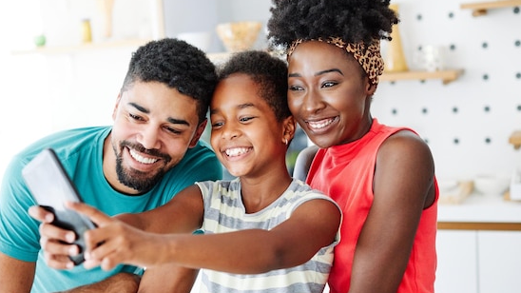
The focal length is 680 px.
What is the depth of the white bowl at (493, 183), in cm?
278.1
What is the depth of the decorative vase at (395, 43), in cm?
293.8
